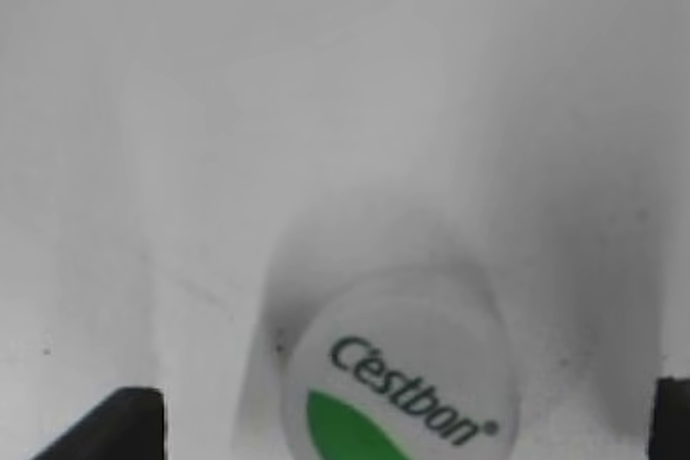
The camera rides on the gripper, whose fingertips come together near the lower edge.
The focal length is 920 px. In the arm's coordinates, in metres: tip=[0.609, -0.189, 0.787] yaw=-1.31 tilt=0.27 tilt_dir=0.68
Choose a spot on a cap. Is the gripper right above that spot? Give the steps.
Cap: at (400, 393)
Where the gripper would land: (410, 453)
Gap right in the image ≈ 0.000 m
Gap up in the image ≈ 0.010 m
Image right, in the arm's axes = (cos(yaw), sin(yaw)) = (cos(-1.31), sin(-1.31)) = (0.258, -0.966)
Image up, in the arm's axes = (-sin(yaw), cos(yaw)) = (0.966, 0.258)
Move = gap right × image right + gap up × image up = 0.000 × (0.258, -0.966) + 0.010 × (0.966, 0.258) = (0.010, 0.003) m
Target = tip + move = (0.609, -0.189) + (0.010, 0.003) = (0.619, -0.186) m
Distance to move = √(0.010² + 0.003²) = 0.010 m
Lined up (within 0.02 m)? 0.010 < 0.02, so yes
